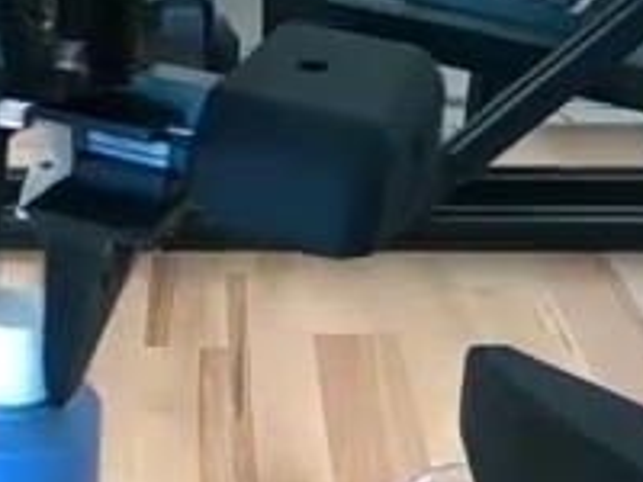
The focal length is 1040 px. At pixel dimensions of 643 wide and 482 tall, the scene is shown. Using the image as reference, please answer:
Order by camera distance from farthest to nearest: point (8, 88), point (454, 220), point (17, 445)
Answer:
point (454, 220), point (17, 445), point (8, 88)

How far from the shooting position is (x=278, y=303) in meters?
0.58

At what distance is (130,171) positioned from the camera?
219mm

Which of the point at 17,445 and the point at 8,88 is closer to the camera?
the point at 8,88

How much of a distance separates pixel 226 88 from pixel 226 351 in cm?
34.3

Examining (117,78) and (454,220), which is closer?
(117,78)

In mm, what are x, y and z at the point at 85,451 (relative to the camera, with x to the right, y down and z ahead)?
(-63, 56, 273)

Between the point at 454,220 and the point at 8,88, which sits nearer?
the point at 8,88

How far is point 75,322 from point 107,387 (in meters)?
0.27

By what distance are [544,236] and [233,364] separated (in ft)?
0.72

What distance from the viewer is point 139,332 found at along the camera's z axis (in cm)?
54.6

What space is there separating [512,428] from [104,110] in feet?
0.46

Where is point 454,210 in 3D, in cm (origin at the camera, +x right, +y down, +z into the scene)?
(7.6, -1.9, 64.5)

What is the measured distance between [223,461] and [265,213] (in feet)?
0.94

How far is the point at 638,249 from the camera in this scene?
65.4cm

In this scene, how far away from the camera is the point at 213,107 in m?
0.21

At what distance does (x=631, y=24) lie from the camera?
1.911 ft

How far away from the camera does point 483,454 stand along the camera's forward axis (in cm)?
10.6

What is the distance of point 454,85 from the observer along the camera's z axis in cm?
82.8

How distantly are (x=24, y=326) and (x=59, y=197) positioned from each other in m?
0.05

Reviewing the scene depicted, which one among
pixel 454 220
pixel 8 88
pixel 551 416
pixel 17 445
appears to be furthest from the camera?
pixel 454 220

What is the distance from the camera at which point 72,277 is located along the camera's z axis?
9.39 inches

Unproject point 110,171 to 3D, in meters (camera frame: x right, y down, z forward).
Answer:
(-0.046, -0.015, 0.220)
